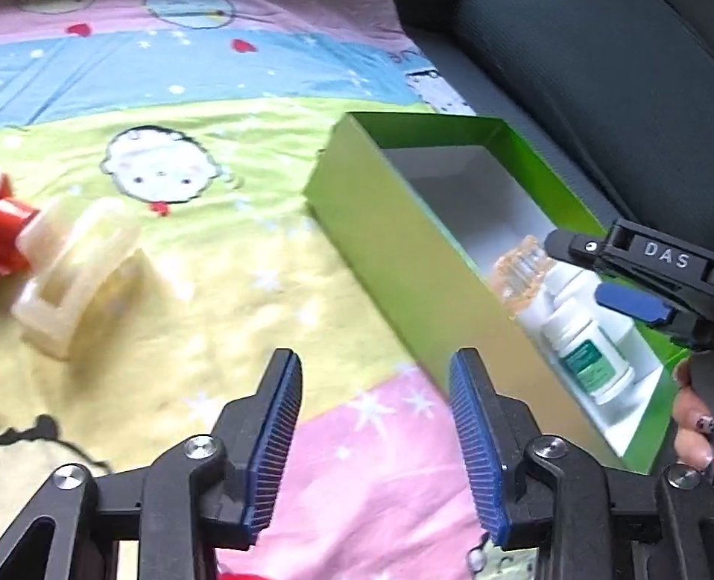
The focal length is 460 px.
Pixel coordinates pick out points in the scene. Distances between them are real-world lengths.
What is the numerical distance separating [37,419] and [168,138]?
0.207 m

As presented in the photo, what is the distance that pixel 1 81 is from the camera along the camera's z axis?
24.3 cm

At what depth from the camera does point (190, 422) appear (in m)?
0.202

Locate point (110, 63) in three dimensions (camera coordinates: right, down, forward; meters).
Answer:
(-0.206, -0.179, 0.305)

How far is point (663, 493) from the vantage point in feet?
0.208

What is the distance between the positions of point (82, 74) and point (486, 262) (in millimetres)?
362

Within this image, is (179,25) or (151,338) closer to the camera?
(151,338)

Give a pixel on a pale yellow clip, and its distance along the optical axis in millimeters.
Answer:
[78, 282], 189 millimeters

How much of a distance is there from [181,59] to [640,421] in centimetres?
46.9

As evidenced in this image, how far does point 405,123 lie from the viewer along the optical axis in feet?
1.007

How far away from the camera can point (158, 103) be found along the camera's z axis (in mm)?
304

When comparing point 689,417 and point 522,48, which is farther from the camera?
point 522,48

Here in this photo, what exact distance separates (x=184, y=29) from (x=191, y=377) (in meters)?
0.340

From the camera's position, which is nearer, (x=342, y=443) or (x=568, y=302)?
(x=342, y=443)

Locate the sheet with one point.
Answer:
(144, 66)

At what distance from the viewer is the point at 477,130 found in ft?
1.239

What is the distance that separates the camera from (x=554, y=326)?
32.1cm

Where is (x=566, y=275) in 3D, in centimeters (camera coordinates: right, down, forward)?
(16.9, -0.9, 34.6)

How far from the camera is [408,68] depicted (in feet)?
1.781

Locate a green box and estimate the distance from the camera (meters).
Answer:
(384, 246), 0.264 meters

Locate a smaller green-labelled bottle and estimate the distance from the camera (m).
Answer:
[589,354], 0.303 m
